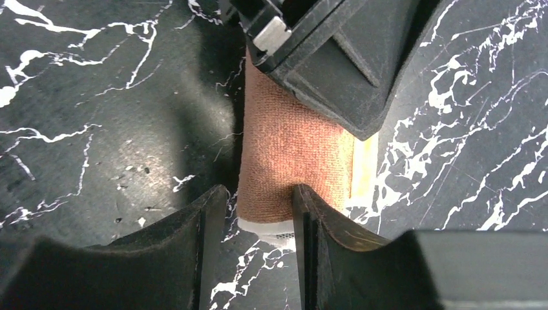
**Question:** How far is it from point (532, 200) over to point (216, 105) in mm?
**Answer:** roughly 296 millimeters

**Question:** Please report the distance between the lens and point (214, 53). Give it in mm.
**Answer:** roughly 167 millimeters

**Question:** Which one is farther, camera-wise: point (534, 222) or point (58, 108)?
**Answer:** point (534, 222)

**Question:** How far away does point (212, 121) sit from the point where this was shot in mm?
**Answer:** roughly 173 millimeters

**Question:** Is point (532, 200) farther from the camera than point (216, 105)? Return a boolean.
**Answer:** true

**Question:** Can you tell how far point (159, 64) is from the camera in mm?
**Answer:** roughly 161 millimeters

